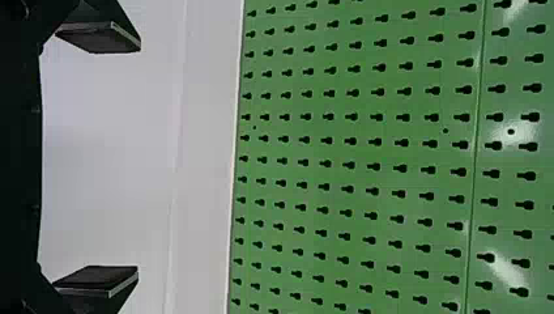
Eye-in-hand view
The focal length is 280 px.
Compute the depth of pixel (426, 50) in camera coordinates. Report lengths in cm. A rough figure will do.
54 centimetres
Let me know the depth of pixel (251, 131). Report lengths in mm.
674 millimetres
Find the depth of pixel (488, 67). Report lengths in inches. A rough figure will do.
20 inches
